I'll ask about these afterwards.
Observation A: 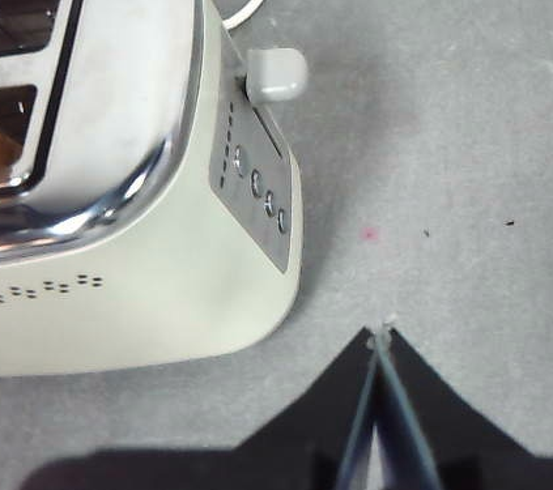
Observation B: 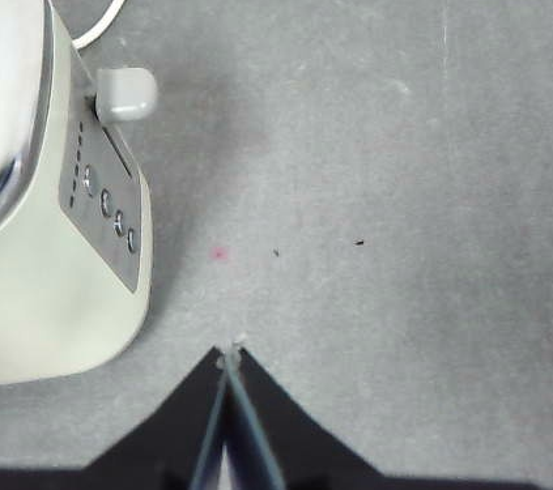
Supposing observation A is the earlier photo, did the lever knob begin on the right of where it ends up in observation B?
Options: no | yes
yes
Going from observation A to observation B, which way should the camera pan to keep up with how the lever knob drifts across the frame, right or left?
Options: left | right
left
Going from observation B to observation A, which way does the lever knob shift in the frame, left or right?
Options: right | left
right
